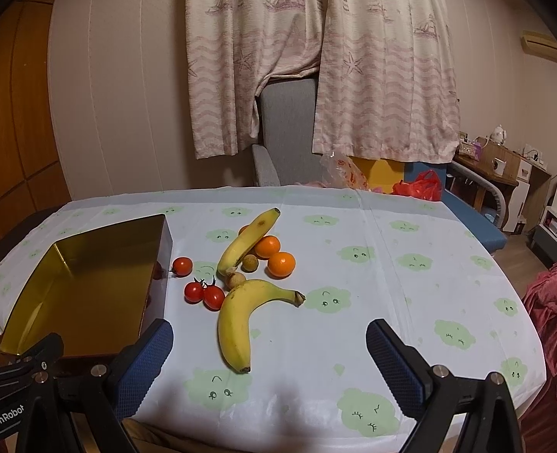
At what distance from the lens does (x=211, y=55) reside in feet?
2.97

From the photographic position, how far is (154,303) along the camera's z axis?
0.23 metres

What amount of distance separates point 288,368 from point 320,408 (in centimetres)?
5.4

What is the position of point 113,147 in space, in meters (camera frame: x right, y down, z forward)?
(-1.057, -0.546, 1.198)

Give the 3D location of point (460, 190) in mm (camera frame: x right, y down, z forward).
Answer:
(1237, -276, 1239)

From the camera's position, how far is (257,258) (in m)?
0.37

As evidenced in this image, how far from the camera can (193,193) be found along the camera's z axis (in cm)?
61.5

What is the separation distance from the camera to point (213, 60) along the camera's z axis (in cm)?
92.3

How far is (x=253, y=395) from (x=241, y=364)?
0.04 metres

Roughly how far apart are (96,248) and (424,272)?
0.60 m

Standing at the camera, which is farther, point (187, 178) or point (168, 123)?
point (187, 178)

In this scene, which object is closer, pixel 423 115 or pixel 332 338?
pixel 332 338

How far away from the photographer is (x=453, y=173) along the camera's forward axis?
4.042 feet

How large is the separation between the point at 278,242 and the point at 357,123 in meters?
0.93

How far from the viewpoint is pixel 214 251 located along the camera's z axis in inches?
15.28

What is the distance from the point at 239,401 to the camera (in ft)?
0.57

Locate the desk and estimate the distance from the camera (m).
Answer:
(351, 328), 0.251 m

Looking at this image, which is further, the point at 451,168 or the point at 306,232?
the point at 451,168
